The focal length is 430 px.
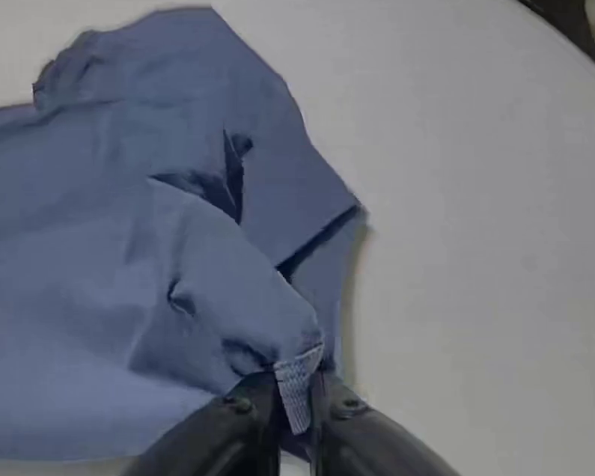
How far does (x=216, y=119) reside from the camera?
0.951 ft

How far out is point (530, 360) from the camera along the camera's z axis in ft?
0.604

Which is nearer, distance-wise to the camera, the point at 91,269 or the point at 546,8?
the point at 91,269

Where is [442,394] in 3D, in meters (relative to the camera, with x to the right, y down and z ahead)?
(0.065, 0.072, 0.178)

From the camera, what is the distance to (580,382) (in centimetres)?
17.5

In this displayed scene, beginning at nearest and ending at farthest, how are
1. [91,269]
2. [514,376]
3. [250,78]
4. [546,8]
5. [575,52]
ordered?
1. [514,376]
2. [91,269]
3. [250,78]
4. [575,52]
5. [546,8]

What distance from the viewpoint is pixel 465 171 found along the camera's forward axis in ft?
0.867

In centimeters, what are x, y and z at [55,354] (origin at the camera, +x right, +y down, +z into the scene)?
(-11.4, 5.7, 17.7)

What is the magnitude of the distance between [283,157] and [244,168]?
0.026m

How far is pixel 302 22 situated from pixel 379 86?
0.478ft

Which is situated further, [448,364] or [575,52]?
[575,52]

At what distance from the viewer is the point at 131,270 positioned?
0.207 metres

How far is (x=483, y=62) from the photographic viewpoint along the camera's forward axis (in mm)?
356

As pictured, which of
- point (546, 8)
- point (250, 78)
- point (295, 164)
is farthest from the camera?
point (546, 8)

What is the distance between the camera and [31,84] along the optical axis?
0.342 metres

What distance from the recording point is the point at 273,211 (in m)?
0.238

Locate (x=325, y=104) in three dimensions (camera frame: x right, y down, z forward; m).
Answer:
(0.022, -0.101, 0.312)

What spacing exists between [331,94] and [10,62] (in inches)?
15.16

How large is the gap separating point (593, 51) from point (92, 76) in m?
1.549

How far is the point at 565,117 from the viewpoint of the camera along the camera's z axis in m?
0.303

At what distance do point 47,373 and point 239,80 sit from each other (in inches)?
9.98

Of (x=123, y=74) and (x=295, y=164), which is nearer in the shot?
(x=295, y=164)

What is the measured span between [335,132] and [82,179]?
0.177m
